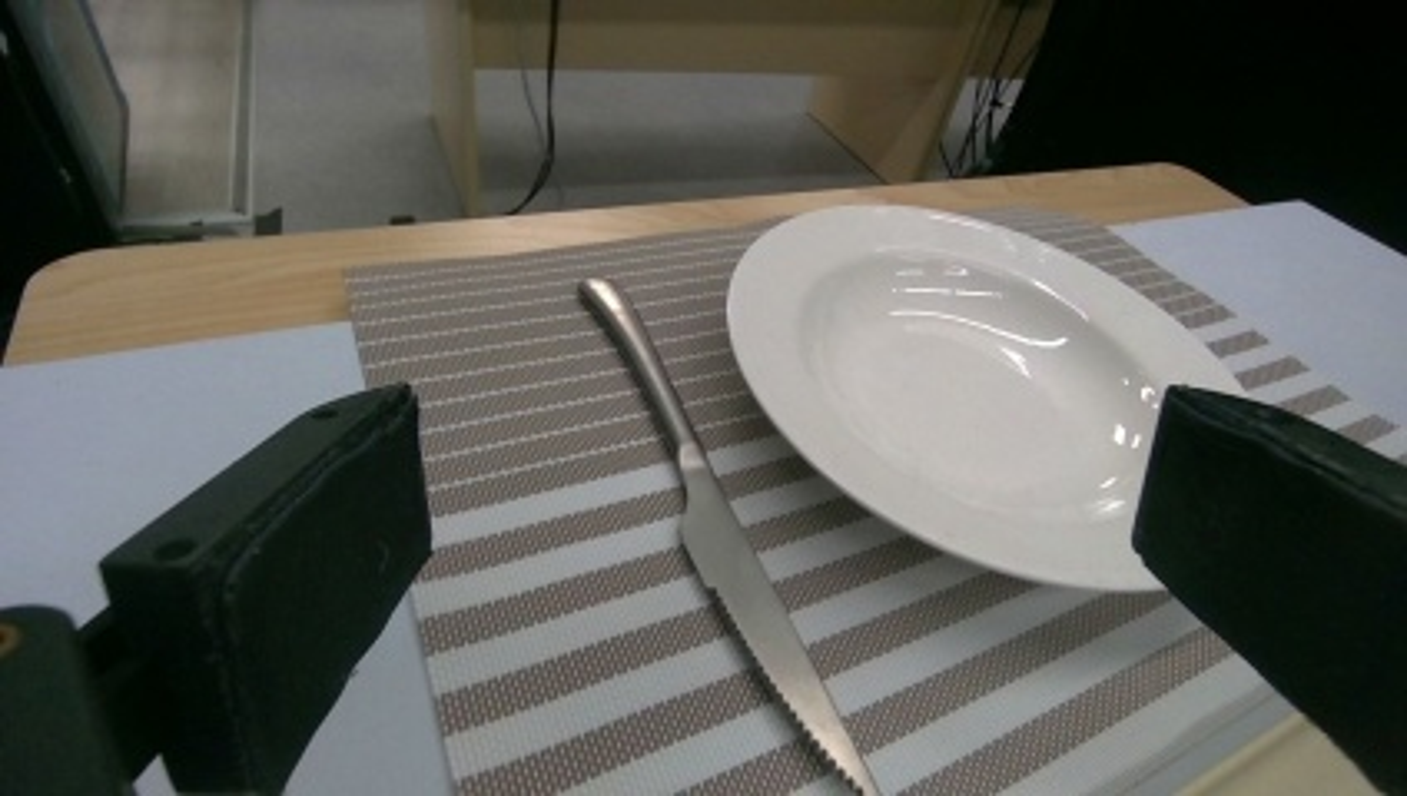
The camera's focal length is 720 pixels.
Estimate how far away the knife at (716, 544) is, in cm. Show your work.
Physical span ≈ 1.9 cm
Edges: (691, 557), (741, 532)
Span in the image = √((741 - 691)² + (557 - 532)²) = 56 px
Depth = focal length · physical span / span in the image = 720 · 1.9 / 56 = 24.4 cm
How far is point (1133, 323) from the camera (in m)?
0.32
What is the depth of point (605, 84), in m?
2.31
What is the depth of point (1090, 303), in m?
0.33
